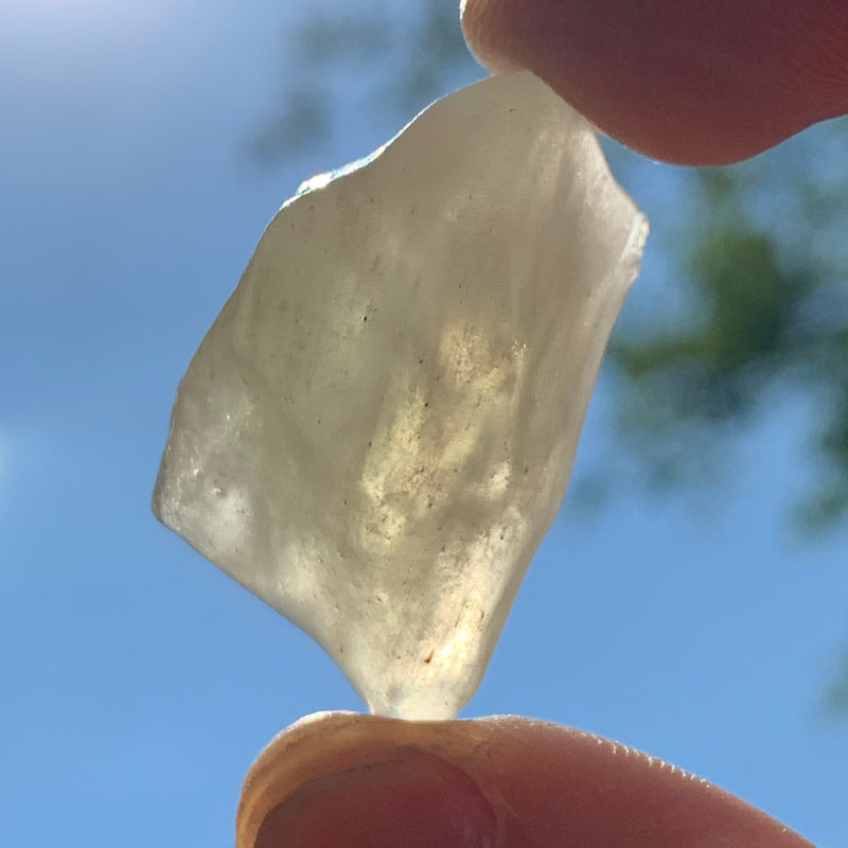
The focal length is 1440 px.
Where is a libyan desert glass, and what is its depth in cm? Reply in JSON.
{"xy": [408, 386], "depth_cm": 8.5}
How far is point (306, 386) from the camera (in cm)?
8.5
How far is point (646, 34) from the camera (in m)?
0.09
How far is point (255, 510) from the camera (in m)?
0.09
